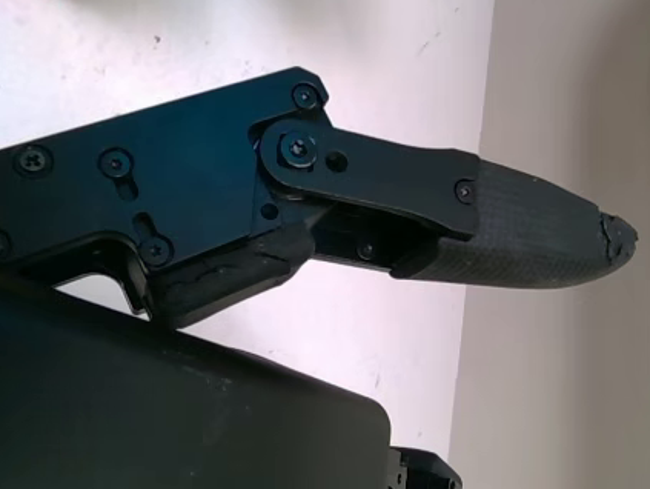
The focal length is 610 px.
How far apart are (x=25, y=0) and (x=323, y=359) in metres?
0.265

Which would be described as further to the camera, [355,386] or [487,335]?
[487,335]

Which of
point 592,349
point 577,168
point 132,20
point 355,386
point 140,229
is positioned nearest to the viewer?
point 140,229

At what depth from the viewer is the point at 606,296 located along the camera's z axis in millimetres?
808

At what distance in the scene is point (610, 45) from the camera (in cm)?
96.9

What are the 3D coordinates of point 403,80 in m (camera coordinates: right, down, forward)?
(0.071, -0.147, 0.547)

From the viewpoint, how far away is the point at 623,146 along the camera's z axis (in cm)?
88.7

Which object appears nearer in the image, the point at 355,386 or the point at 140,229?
the point at 140,229

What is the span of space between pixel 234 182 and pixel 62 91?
185mm

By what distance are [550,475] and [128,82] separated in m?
0.709

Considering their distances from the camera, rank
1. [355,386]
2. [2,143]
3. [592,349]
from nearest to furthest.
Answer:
[2,143]
[355,386]
[592,349]

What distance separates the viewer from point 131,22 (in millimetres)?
274

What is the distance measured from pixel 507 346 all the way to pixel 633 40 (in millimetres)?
536

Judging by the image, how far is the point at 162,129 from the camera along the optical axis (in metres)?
0.085

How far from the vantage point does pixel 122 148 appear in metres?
0.082

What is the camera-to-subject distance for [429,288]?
1.885 ft

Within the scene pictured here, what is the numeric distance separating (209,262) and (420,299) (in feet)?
1.578

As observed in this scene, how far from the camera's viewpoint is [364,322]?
1.501 feet

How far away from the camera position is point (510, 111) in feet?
3.279

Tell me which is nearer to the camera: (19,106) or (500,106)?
(19,106)

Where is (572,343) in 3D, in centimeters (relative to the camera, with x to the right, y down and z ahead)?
(33.4, 13.4, 80.3)

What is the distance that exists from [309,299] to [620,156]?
68.3 centimetres

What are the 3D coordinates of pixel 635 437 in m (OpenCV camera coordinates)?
(0.378, 0.235, 0.718)
